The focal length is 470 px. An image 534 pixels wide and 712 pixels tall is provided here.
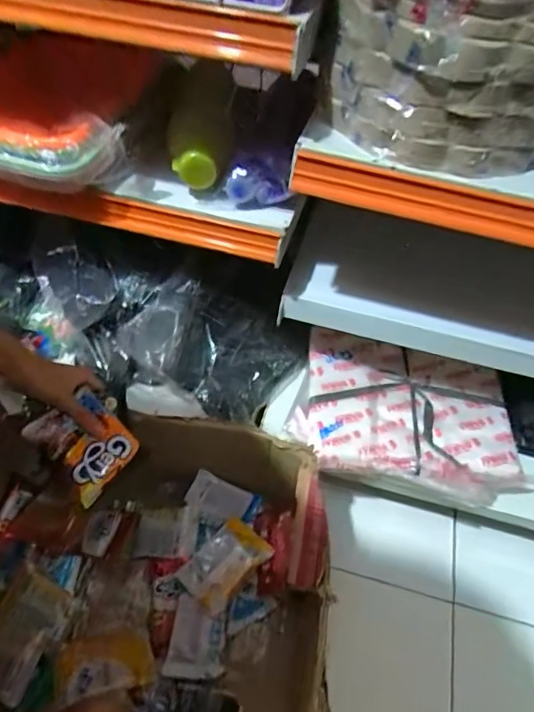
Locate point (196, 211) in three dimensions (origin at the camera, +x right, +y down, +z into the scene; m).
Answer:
(-0.081, -0.166, 0.541)

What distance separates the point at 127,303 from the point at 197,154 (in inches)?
10.64

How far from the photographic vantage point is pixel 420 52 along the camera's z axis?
362mm

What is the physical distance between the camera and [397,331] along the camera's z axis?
589 mm

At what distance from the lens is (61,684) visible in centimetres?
52.4

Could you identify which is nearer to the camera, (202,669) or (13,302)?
(202,669)

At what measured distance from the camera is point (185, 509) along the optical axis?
2.141ft

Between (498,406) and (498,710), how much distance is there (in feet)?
1.25

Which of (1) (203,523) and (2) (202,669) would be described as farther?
(1) (203,523)

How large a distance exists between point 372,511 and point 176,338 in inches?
15.47

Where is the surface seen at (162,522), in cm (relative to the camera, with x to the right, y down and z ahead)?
(-14.5, 23.0, 64.9)

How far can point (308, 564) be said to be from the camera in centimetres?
53.3

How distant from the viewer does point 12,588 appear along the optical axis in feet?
1.94

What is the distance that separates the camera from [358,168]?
1.403 ft

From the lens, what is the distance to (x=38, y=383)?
1.719 ft

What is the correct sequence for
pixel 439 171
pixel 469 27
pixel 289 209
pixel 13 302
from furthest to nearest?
pixel 13 302
pixel 289 209
pixel 439 171
pixel 469 27

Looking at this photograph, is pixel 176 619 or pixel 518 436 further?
pixel 518 436

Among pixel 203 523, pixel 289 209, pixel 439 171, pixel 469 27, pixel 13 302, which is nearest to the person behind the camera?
pixel 469 27

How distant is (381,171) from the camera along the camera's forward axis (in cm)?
42.5

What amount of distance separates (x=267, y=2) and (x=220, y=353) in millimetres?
415

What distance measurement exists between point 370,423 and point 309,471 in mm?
133

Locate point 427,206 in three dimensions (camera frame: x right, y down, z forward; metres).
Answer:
(0.146, -0.136, 0.427)

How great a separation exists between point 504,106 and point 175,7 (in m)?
0.28
